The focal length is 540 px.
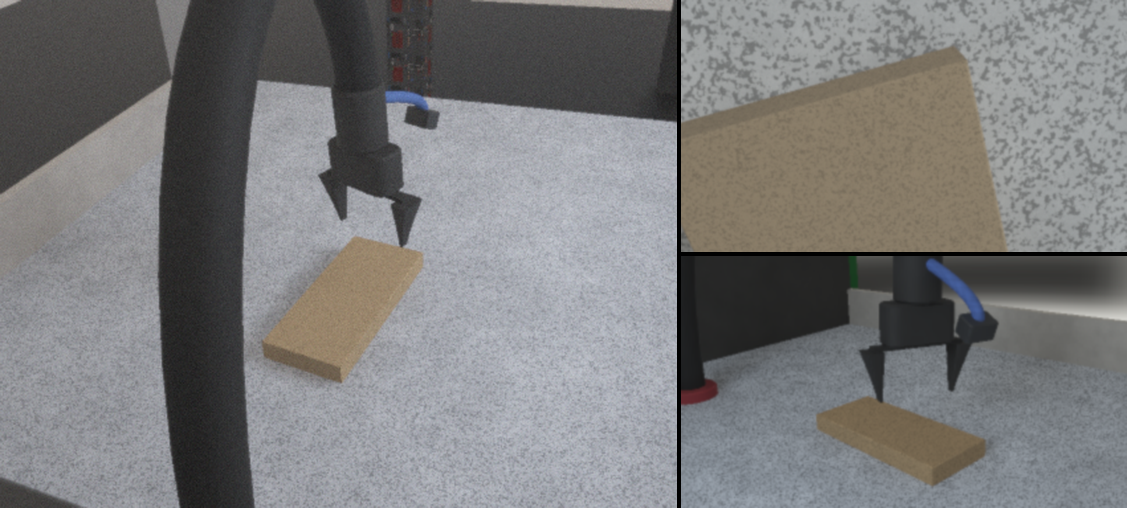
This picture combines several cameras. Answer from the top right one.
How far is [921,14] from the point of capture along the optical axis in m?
0.190

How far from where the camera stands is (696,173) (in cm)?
17.3

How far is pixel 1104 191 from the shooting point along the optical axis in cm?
21.7

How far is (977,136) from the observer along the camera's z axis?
17.6cm

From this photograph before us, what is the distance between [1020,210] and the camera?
0.711 ft
